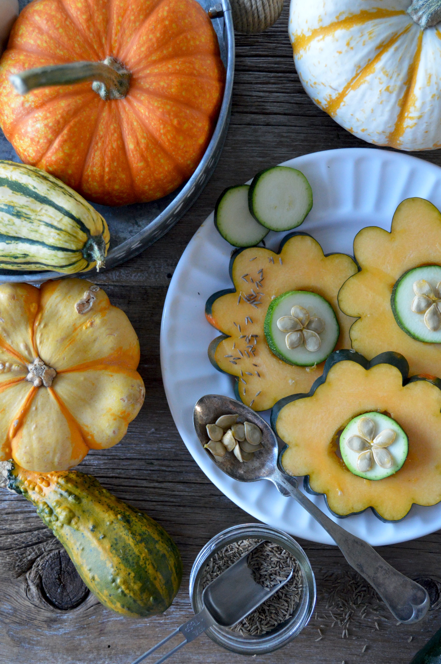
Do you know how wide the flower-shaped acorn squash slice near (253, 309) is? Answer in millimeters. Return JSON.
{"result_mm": 104}

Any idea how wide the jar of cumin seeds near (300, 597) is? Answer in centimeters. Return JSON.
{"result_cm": 7}

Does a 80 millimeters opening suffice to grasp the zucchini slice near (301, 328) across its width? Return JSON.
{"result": true}

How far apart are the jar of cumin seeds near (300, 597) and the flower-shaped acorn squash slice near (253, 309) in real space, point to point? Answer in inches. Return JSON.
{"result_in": 7}

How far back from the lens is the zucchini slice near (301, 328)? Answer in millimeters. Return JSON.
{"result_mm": 386}

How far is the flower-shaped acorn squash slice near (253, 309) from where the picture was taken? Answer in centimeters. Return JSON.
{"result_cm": 40}

